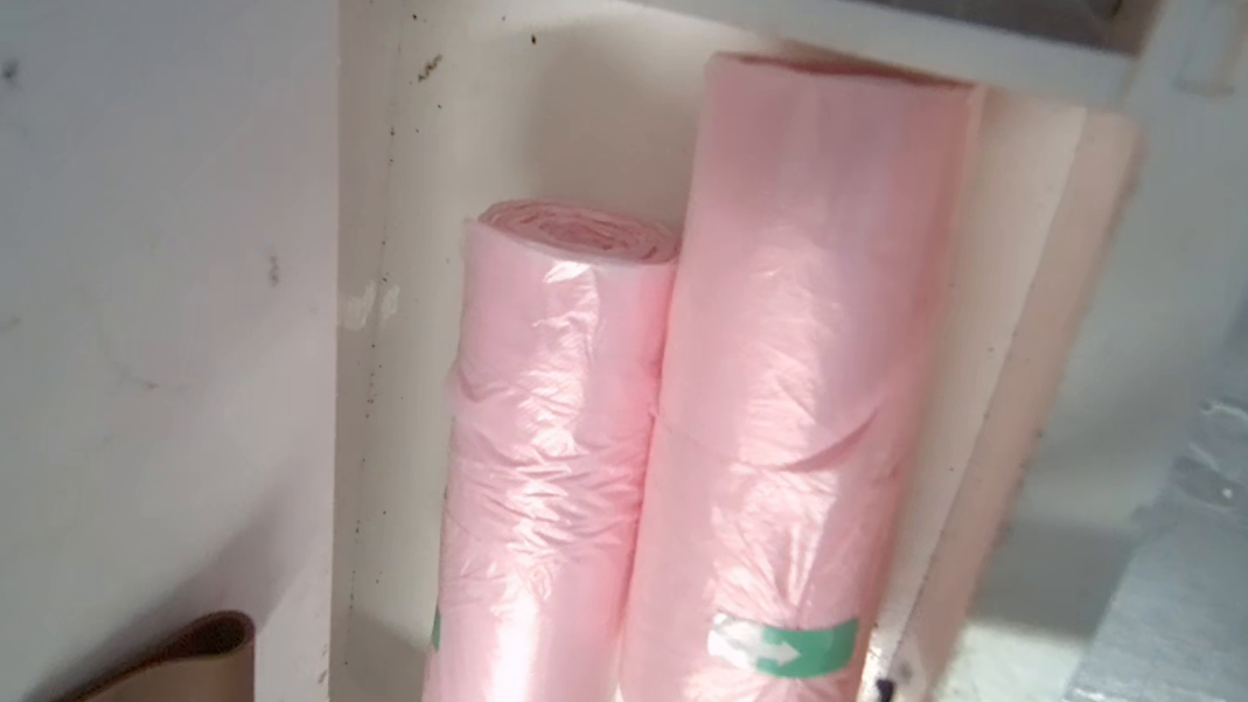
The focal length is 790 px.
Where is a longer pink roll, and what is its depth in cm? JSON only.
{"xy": [793, 380], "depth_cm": 13.2}
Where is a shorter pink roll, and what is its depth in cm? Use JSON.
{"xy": [548, 479], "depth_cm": 16.2}
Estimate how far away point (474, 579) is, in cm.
17.5
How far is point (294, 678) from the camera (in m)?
0.164
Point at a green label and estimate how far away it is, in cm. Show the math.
Pixel: (781, 648)
Edges: (708, 645), (853, 650)
Size in the image = √((853 - 708)² + (650 - 645)²) = 145 px
Actual size ≈ 2.7 cm
Distance from the camera = focal length · actual size / size in the image = 790 · 2.7 / 145 = 14.7 cm
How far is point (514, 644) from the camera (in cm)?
17.4
